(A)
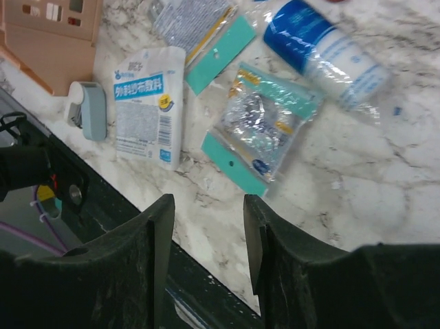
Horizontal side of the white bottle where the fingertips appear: left
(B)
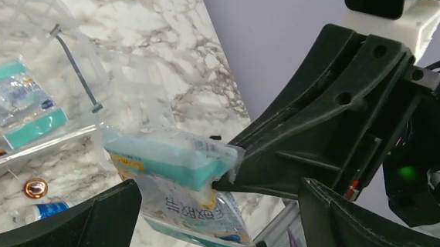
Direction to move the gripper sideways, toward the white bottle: left.
